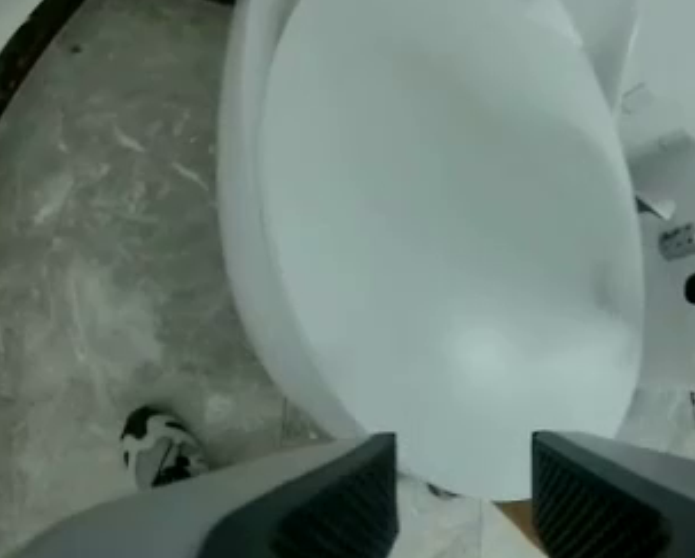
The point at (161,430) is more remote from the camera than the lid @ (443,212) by 22 cm.
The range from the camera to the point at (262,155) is 18 cm.
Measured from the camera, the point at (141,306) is 51 cm away.
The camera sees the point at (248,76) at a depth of 19 cm.
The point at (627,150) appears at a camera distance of 79 cm.
